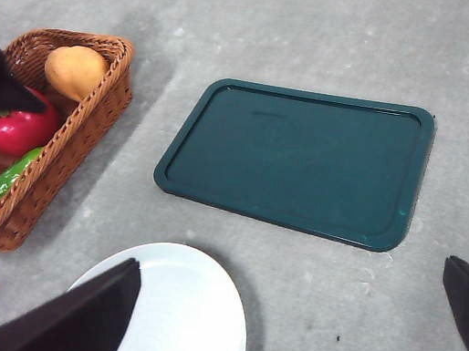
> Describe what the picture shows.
A grey surface holds a dark green tray, a white round plate and a brown wicker basket of colourful produce-like items, with dark gripper parts at the edges.
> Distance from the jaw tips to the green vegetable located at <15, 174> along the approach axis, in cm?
30.1 cm
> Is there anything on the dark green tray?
No, the tray is empty.
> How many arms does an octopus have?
Eight
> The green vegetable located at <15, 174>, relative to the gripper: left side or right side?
Left
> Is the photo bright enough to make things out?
Yes, the scene is evenly and brightly lit.
